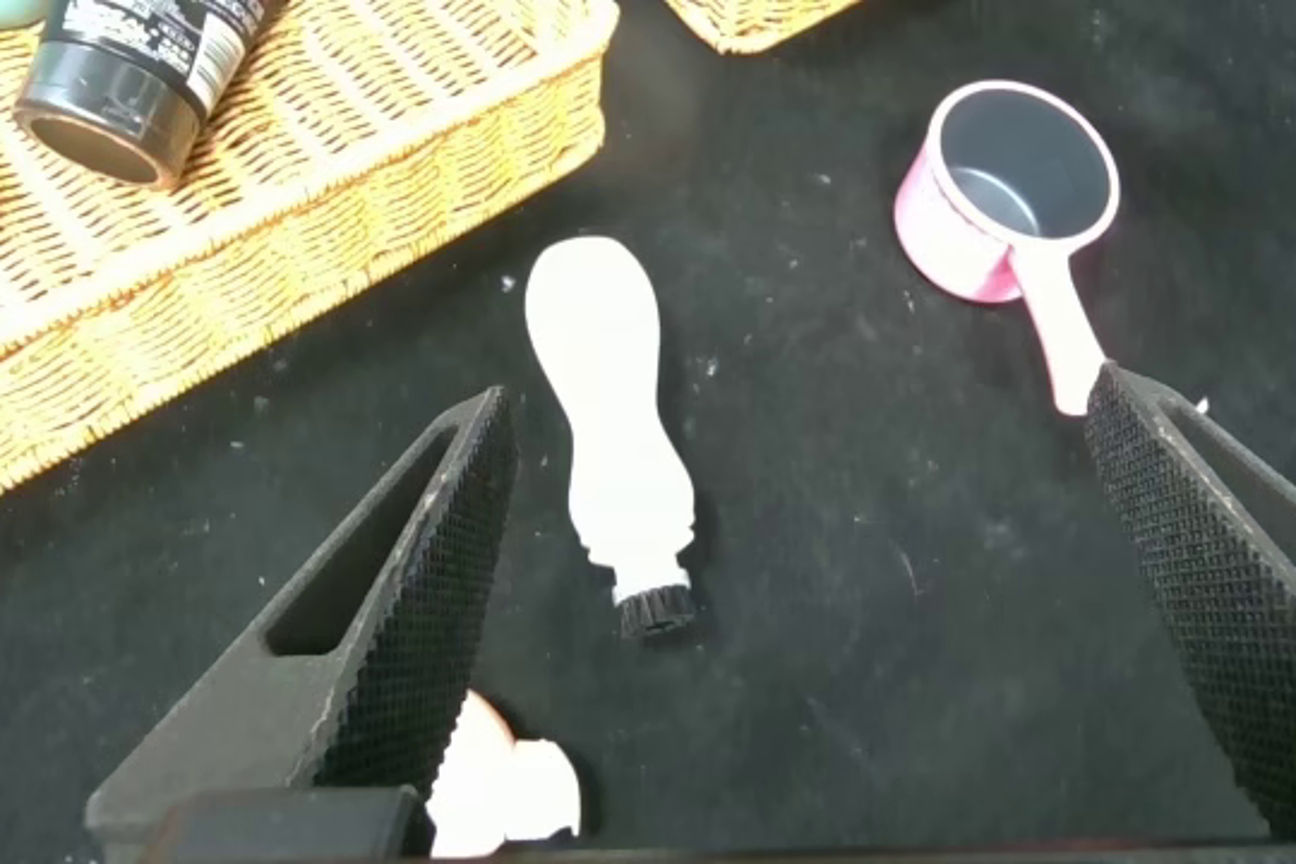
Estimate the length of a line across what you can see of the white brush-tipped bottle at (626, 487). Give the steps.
Physical size ≈ 14.7 cm
Opposite edges: (576, 238), (655, 629)
Apparent size = √((655 − 576)² + (629 − 238)²) = 399 px
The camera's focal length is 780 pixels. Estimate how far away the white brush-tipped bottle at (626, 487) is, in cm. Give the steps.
Depth = focal length × physical size / apparent size = 780 × 14.7 / 399 = 28.7 cm
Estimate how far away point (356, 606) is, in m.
0.082
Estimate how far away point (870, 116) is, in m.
0.394
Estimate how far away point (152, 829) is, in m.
0.060
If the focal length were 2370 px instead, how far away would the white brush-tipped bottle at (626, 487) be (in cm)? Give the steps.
Depth = focal length × physical size / apparent size = 2370 × 14.7 / 399 = 87.3 cm
